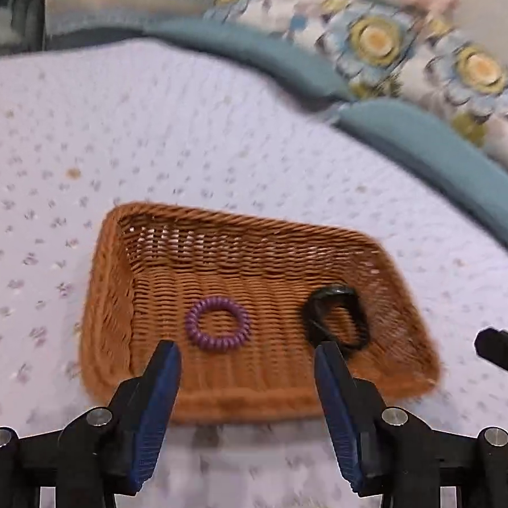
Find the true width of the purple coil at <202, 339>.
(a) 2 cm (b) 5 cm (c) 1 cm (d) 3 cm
b
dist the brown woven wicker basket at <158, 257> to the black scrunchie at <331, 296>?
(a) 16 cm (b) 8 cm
a
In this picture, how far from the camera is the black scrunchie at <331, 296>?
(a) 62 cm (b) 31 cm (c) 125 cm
b
